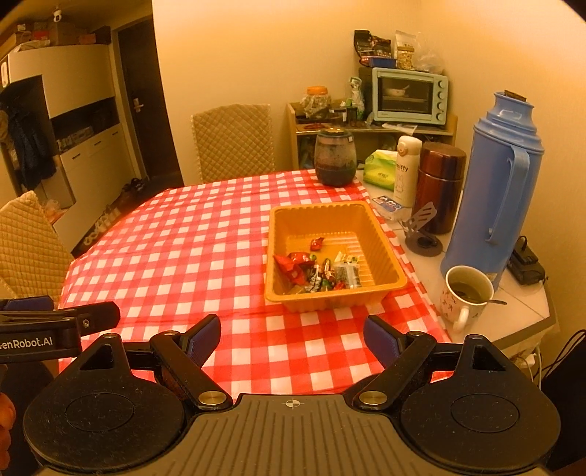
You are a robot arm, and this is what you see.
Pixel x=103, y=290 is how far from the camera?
It's about 51.4 cm away.
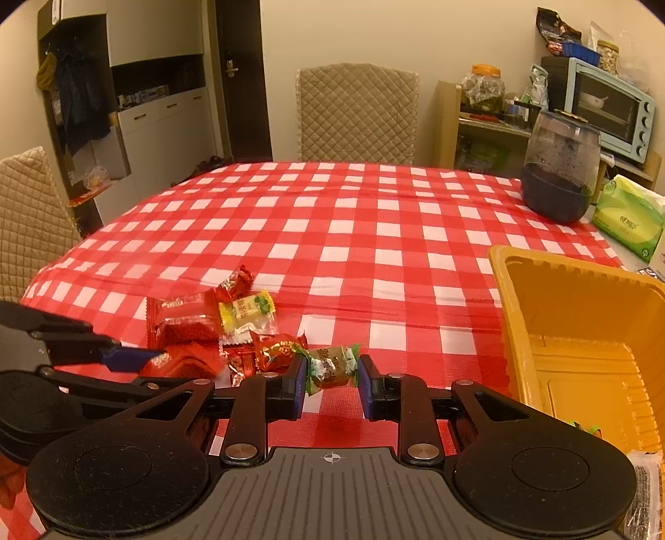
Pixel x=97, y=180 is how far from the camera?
It's about 164.8 cm away.
